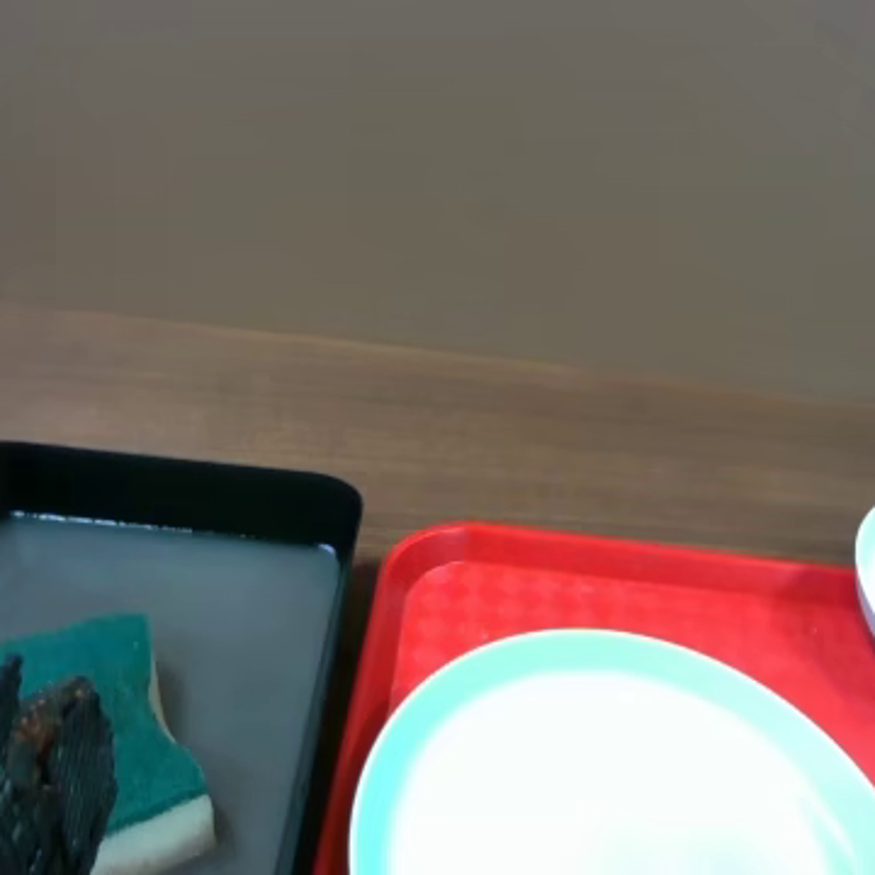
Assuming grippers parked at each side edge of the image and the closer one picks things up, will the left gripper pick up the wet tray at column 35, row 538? yes
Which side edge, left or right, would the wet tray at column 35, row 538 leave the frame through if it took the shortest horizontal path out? left
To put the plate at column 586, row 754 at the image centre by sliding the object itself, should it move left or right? left
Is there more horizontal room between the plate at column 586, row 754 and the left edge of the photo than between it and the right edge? yes
